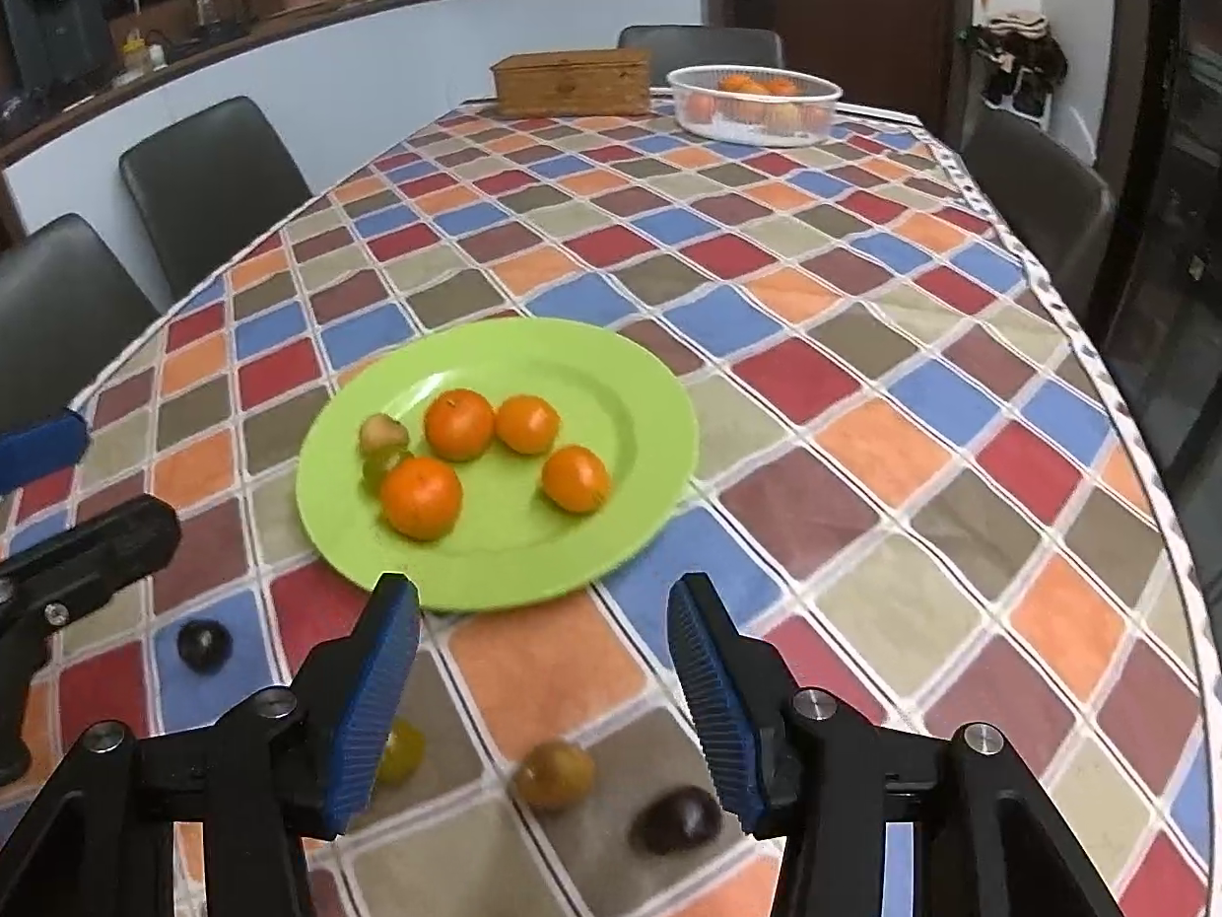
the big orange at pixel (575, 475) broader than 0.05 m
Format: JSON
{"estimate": false}

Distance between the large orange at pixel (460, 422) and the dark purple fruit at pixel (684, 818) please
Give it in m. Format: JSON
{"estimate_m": 0.218}

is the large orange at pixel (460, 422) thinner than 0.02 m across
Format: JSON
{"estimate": false}

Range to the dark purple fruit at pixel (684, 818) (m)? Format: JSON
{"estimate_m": 0.171}

